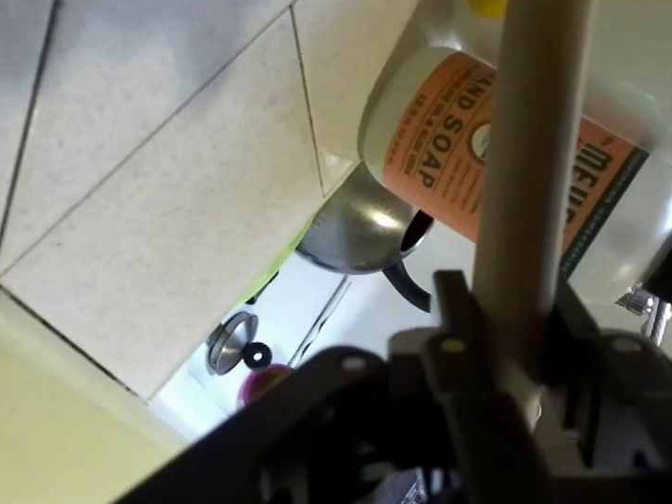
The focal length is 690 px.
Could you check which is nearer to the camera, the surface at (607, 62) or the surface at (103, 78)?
The surface at (103, 78).
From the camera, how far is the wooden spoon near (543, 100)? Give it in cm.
13.3 cm.
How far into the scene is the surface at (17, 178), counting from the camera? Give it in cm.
15.3 cm.
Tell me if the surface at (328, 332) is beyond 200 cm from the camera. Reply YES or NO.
NO.
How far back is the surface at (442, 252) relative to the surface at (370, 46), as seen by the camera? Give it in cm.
52.1 cm.
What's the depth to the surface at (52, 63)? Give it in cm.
14.4 cm.
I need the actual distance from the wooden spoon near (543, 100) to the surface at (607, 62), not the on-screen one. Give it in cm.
15.3 cm.
